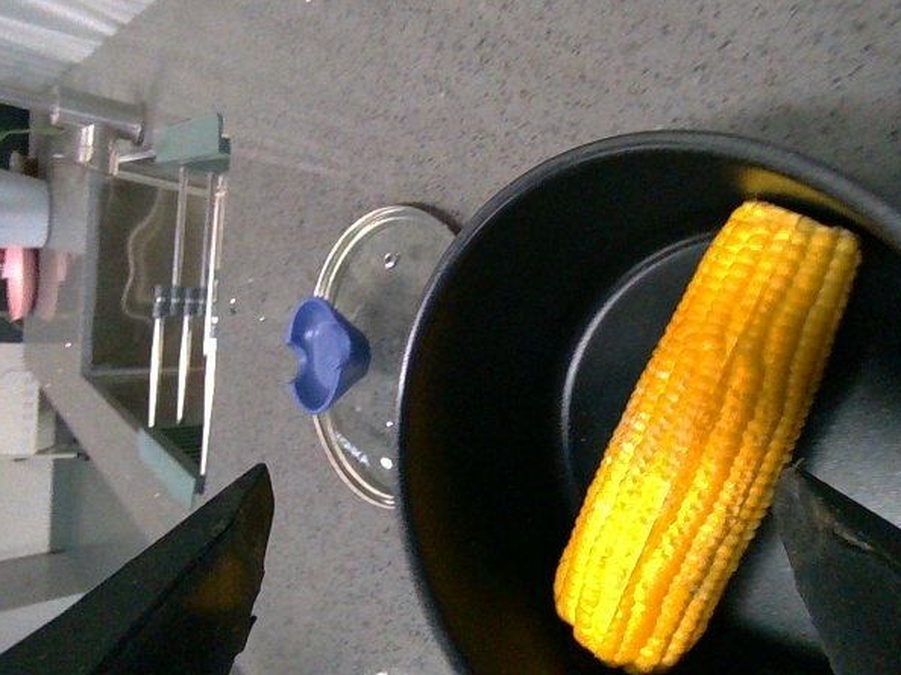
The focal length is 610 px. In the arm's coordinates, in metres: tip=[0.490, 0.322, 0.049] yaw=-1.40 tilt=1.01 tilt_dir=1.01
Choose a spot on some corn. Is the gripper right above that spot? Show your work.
Corn: pixel (703, 430)
Going straight down, the gripper lands at: (768, 448)
Offset right in the image ≈ -0.015 m
Offset up in the image ≈ 0.005 m
Image right, in the arm's axes = (cos(yaw), sin(yaw)) = (cos(-1.40), sin(-1.40)) = (0.170, -0.985)
Image up, in the arm's axes = (-sin(yaw), cos(yaw)) = (0.985, 0.170)
Move = offset right × image right + offset up × image up = -0.015 × (0.170, -0.985) + 0.005 × (0.985, 0.170) = (0.002, 0.016) m
Target = tip + move = (0.490, 0.322) + (0.002, 0.016) = (0.492, 0.338) m
Length of the move = √(0.002² + 0.016²) = 0.016 m
Lined up (within 0.02 m)? 0.016 < 0.02, so yes
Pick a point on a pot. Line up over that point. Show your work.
Pot: pixel (460, 430)
Going straight down, the gripper lands at: (768, 448)
Offset right in the image ≈ -0.105 m
Offset up in the image ≈ 0.000 m
Image right, in the arm's axes = (cos(yaw), sin(yaw)) = (cos(-1.40), sin(-1.40)) = (0.170, -0.985)
Image up, in the arm's axes = (-sin(yaw), cos(yaw)) = (0.985, 0.170)
Move = offset right × image right + offset up × image up = -0.105 × (0.170, -0.985) + 0.000 × (0.985, 0.170) = (-0.018, 0.103) m
Target = tip + move = (0.490, 0.322) + (-0.018, 0.103) = (0.472, 0.425) m
Length of the move = √((-0.018)² + 0.103²) = 0.105 m
Lined up to begin with (within 0.02 m)? 0.105 ≥ 0.02, so no
